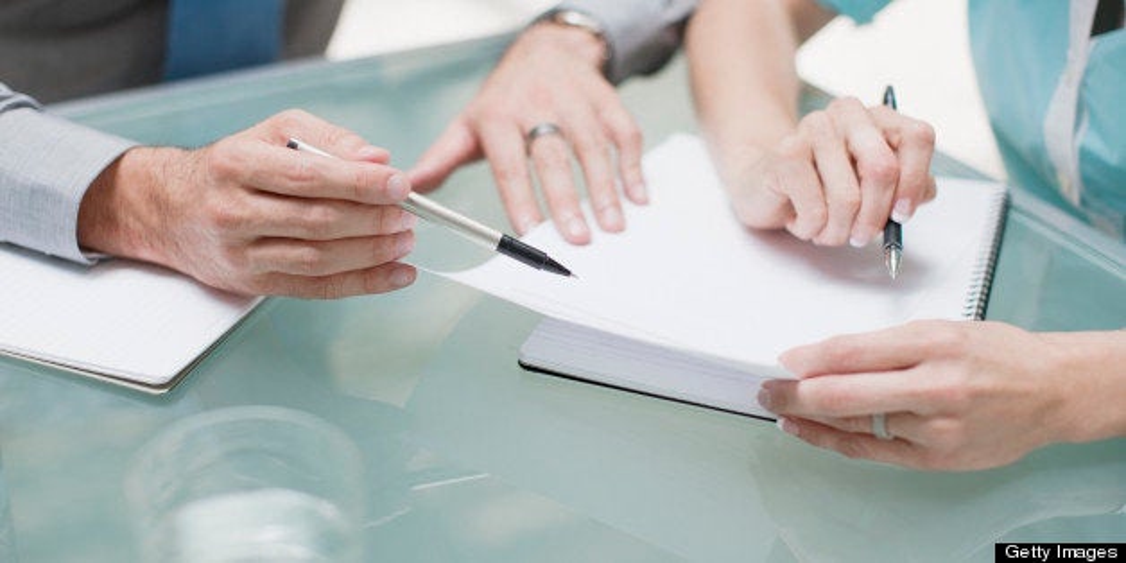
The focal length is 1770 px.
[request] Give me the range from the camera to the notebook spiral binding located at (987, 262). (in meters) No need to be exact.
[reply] 0.77
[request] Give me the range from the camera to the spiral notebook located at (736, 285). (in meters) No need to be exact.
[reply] 0.75
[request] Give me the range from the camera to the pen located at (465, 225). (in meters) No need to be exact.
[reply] 0.71
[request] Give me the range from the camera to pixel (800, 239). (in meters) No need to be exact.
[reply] 0.78
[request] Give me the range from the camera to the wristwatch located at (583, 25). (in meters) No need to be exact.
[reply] 0.96
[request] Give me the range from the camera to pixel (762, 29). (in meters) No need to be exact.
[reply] 0.94
